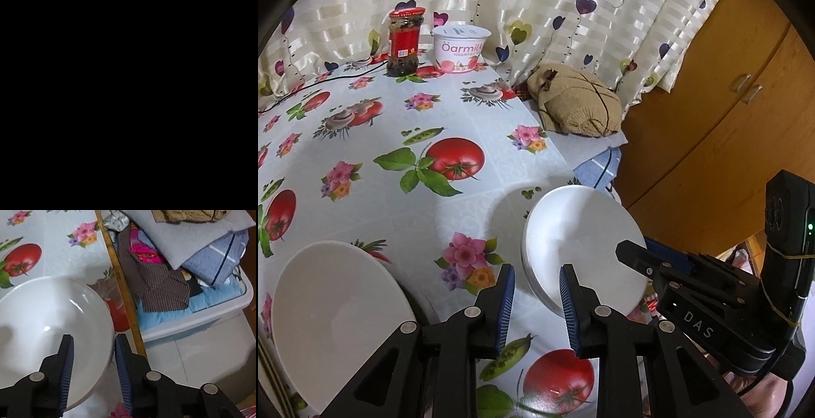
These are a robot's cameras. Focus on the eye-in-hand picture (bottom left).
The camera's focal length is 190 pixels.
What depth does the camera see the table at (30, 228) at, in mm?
Around 274mm.
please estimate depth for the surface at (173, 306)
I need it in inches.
Around 21in.
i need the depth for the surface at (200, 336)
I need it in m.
Around 0.90m.
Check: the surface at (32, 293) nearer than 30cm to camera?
Yes.
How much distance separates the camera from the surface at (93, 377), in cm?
Around 12cm.
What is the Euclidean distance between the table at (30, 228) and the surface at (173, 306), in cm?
Around 41cm.
